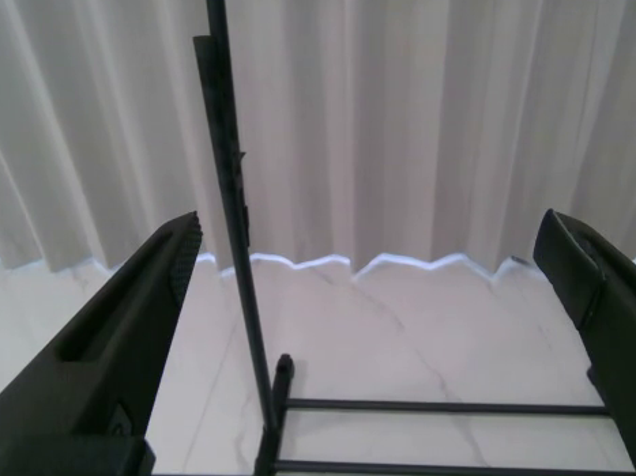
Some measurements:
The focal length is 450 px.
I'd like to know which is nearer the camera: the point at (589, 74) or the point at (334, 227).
It looks like the point at (589, 74) is nearer.

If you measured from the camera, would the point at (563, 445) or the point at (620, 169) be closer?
The point at (563, 445), it seems.

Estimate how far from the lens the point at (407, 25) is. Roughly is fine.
Roughly 107 cm.

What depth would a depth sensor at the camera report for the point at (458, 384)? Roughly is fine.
Roughly 100 cm from the viewpoint.

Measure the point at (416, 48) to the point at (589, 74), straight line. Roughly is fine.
My estimate is 43 cm.

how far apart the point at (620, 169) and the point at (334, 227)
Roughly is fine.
Somewhere around 82 cm.

